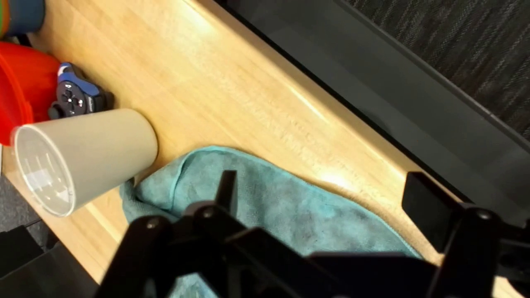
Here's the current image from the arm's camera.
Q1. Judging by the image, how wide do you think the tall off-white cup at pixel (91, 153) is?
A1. 0.089 m

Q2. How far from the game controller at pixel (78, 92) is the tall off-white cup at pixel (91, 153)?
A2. 0.110 m

